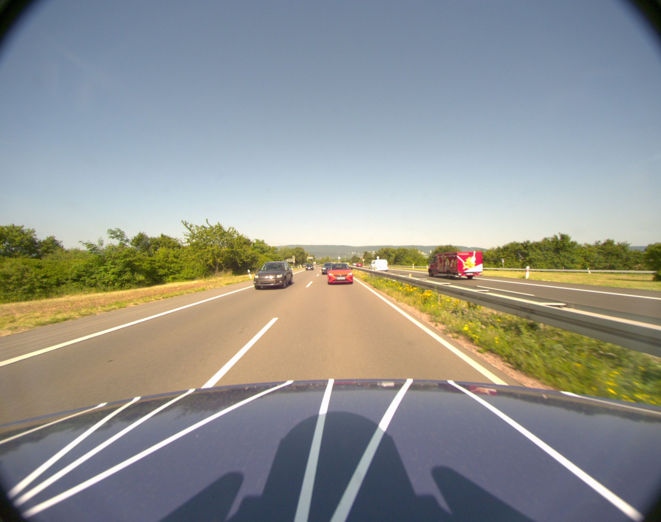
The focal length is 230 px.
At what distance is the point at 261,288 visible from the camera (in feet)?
46.9

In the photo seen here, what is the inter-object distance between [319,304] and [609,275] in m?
56.2

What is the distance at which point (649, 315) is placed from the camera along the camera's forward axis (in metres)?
7.23

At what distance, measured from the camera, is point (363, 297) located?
10.4m

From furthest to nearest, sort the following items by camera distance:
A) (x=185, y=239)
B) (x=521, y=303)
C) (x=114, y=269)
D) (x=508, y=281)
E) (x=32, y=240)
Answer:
(x=32, y=240) > (x=185, y=239) > (x=114, y=269) > (x=508, y=281) > (x=521, y=303)

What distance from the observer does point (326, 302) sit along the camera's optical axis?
378 inches

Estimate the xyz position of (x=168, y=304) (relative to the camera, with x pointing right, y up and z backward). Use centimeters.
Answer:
(-731, -182, -1037)

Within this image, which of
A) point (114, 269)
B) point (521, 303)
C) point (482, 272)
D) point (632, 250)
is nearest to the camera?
point (521, 303)

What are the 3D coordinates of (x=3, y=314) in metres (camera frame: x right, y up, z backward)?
(-16.08, -2.51, -11.38)

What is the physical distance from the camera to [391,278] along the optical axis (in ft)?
43.5

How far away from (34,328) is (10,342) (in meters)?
1.21

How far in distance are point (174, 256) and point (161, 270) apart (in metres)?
3.59

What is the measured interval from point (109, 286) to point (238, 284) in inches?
658

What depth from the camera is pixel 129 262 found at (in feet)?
83.6

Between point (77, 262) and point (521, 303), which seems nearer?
point (521, 303)

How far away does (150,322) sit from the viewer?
7.02m

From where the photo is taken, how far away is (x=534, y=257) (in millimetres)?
53446

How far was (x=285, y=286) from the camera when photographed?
1405cm

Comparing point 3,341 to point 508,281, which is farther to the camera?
point 508,281

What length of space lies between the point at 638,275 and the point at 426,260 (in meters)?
41.9

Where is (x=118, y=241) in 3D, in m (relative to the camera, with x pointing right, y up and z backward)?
(-24.05, 2.52, -26.23)

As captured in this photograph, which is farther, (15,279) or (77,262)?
(77,262)

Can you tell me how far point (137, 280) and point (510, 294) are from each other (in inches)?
1330
